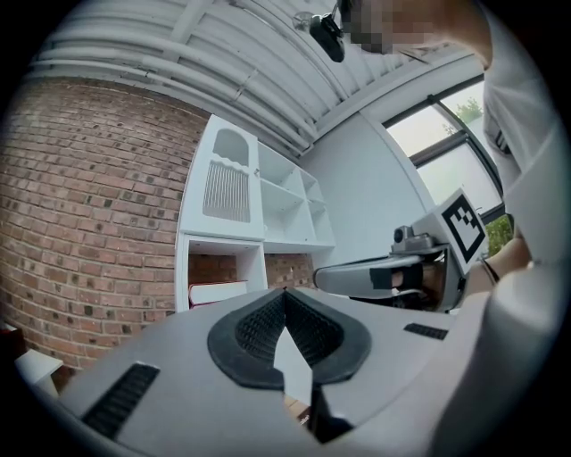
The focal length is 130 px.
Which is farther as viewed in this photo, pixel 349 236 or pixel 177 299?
pixel 349 236

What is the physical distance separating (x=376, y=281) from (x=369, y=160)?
1.45 m

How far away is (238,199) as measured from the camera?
1.648 feet

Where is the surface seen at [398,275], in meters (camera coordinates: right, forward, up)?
(0.094, 0.088, -0.041)

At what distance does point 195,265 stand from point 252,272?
0.29 metres

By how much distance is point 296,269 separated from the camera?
1042mm

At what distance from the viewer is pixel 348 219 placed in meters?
1.05

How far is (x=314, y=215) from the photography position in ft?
3.77

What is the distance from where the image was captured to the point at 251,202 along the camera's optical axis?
533mm

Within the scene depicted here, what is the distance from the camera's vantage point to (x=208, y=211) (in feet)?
1.30

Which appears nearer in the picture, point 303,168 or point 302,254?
point 302,254

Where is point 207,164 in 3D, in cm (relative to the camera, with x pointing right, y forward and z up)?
(-28.8, 43.9, 23.0)

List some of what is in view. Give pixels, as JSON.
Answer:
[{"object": "red books", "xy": [219, 292]}]

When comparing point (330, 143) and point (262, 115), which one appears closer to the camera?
point (262, 115)

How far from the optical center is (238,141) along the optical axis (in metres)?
0.62

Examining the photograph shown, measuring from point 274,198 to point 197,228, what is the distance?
0.54 meters

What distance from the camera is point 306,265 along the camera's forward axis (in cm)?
113.9

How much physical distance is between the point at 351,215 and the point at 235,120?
1.44m
